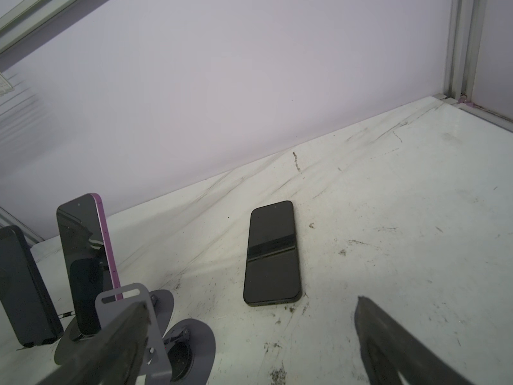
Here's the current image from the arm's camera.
Question: If I crop the image to keep only what lies left of the gripper, will the purple-edged phone @ <82, 221> still be in the crop?
Answer: yes

Question: Which direction in the picture, left or right, would the purple-edged phone @ <82, 221> travel if it were pushed directly away from the gripper?
Answer: left

